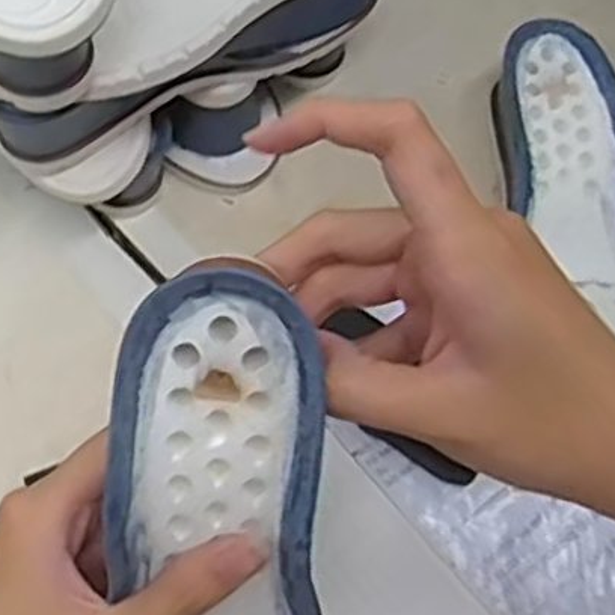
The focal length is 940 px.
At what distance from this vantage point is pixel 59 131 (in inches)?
18.70

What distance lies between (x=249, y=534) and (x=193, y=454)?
3.2 centimetres

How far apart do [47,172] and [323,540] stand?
23.5cm

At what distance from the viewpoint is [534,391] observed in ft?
0.935

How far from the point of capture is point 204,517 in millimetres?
308

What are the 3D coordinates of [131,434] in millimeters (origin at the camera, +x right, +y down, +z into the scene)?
(-53, 38, 282)

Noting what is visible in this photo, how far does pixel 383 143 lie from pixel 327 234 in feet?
0.162

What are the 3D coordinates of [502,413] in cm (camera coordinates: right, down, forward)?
(5.4, 3.0, 28.7)

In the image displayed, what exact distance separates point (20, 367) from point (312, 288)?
23.3cm

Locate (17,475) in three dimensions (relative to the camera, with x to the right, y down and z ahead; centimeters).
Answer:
(-14.9, 8.6, 47.5)

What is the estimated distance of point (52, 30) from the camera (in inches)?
14.02

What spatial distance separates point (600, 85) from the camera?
1.876ft

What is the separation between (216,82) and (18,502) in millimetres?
275

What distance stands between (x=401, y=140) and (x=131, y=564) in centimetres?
15.8

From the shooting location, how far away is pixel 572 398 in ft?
0.942

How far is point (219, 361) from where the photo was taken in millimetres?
286

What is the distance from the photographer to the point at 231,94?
1.731ft

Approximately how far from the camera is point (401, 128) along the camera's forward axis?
276mm
